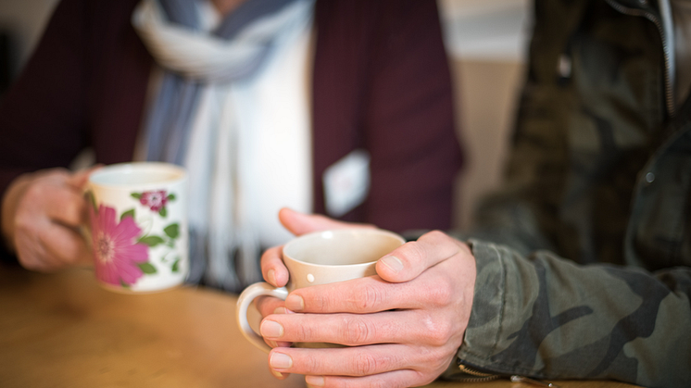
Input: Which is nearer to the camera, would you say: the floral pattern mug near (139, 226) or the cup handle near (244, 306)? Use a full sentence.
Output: Of the floral pattern mug near (139, 226) and the cup handle near (244, 306), the camera is closer to the cup handle.
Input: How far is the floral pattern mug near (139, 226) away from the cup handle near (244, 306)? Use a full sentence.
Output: Measured in 3D, the distance from the floral pattern mug near (139, 226) to the cup handle near (244, 306) is 13 cm.
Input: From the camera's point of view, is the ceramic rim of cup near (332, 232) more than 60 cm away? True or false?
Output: false
